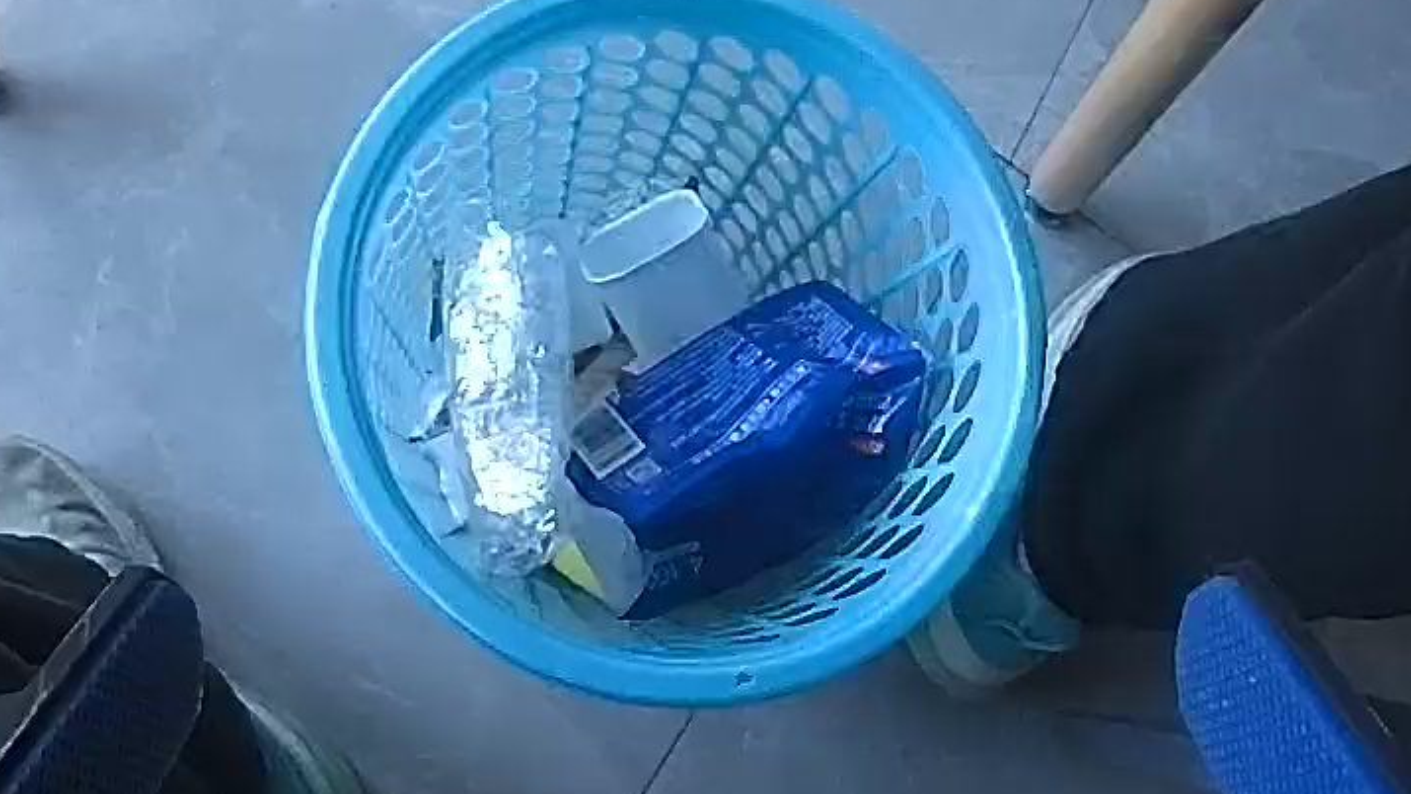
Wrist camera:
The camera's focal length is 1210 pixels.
Operator: I'd like to know the width of the blue packet. In cm, please.
Robot: 13.5 cm
Operator: Straight-line distance, the blue packet at (750, 445) to the blue basket at (608, 89)? In cm, please.
Robot: 15.7 cm
Operator: Report the depth value at the blue basket. In cm, please.
Robot: 49.9 cm
